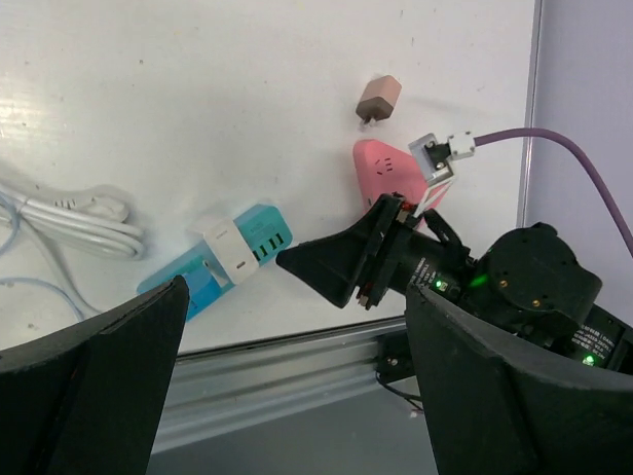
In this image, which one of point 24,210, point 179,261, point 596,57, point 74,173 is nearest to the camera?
point 24,210

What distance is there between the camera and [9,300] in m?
0.33

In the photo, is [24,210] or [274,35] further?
[274,35]

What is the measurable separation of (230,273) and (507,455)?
0.34 meters

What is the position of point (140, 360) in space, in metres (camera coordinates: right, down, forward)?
(-0.048, 0.034, 0.109)

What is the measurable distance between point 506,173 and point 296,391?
0.48 metres

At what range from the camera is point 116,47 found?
35.3 cm

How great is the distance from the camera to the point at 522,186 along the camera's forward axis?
70.1cm

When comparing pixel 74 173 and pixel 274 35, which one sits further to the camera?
pixel 274 35

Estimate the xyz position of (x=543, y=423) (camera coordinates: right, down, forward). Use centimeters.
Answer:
(3.6, 2.9, 6.2)

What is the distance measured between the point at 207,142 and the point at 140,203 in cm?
8.9

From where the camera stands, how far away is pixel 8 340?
332 millimetres

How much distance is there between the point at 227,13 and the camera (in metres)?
0.40

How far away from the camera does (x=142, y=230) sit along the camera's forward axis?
1.220 ft

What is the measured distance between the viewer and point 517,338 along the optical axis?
3.69 inches

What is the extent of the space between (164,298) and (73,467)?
0.180 feet

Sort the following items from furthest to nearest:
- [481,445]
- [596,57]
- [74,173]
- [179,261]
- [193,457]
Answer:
1. [596,57]
2. [193,457]
3. [179,261]
4. [74,173]
5. [481,445]

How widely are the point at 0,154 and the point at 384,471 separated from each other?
0.61 metres

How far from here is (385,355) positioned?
1.809 feet

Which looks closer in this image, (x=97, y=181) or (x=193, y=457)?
(x=97, y=181)

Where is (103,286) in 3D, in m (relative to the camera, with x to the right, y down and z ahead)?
(-0.197, 0.045, 0.366)

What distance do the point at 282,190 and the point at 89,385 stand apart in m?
0.38

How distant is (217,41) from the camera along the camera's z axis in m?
0.40
